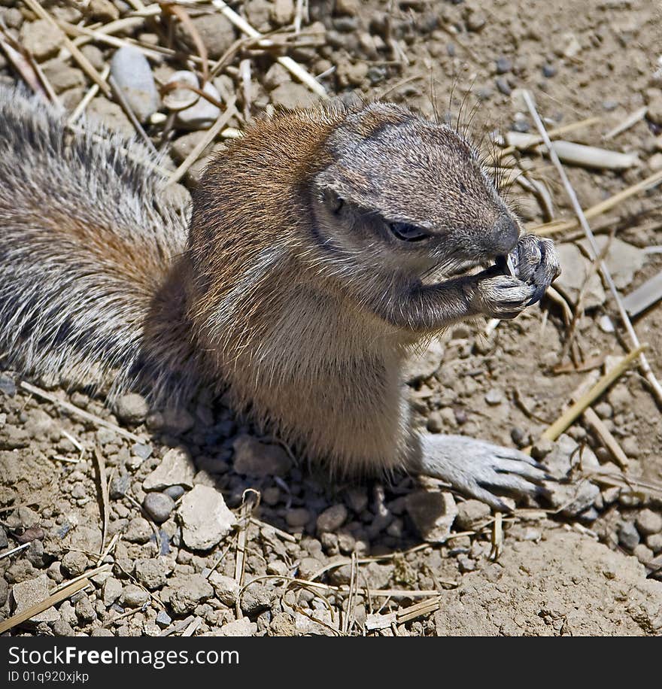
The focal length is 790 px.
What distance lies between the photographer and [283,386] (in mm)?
3385

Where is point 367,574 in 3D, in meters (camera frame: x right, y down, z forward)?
(0.16, 1.03, 3.56)

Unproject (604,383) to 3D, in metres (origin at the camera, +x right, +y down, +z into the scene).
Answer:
(1.43, 0.20, 4.15)

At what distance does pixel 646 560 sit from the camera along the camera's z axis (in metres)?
3.77

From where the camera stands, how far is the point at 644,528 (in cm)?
383

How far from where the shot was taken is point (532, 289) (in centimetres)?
308

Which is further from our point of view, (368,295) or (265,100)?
(265,100)

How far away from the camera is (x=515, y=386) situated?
418cm

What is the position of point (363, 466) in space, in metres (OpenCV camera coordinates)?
(0.15, 0.58, 3.74)

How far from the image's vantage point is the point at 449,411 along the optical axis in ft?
13.5

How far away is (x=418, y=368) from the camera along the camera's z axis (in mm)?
4098

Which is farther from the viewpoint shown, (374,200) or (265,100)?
(265,100)

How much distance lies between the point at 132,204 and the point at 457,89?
81.1 inches

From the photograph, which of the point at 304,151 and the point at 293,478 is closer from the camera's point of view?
the point at 304,151

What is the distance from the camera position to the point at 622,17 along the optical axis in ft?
15.6

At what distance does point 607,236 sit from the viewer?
4469 mm

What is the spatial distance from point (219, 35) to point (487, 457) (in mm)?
2748

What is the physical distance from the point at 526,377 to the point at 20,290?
8.33 feet

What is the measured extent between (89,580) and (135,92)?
2.56m

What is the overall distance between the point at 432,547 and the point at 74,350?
1.87 meters

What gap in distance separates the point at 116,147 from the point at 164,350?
3.45 feet
